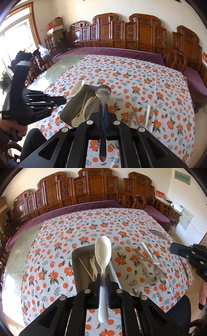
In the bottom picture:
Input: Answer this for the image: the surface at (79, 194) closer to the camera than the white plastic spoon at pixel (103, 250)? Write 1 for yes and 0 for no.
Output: 0
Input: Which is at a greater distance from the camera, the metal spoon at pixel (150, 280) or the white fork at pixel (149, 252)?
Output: The farther one is the white fork.
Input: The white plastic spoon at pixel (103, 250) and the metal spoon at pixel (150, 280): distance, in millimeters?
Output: About 245 mm, straight-line.
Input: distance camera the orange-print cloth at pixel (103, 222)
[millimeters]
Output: Around 469 mm.
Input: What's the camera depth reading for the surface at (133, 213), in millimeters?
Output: 587 mm.
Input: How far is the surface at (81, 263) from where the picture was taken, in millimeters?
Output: The depth is 303 mm.
